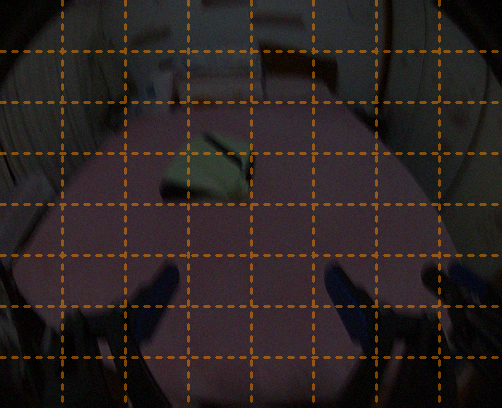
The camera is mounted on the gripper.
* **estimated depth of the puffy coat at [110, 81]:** 106.7 cm
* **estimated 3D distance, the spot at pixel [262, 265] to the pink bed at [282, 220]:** 14.2 cm
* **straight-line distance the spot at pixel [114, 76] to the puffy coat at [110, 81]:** 8.2 cm
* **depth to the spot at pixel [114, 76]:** 108.4 cm
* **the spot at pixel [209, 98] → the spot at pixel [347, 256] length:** 130.8 cm
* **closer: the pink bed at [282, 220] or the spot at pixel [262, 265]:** the spot at pixel [262, 265]
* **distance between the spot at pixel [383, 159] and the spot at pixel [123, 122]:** 213.8 cm
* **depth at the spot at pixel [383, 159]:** 73.9 cm
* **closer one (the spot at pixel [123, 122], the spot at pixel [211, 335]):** the spot at pixel [211, 335]
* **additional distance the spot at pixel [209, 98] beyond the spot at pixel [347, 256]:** 77.7 cm
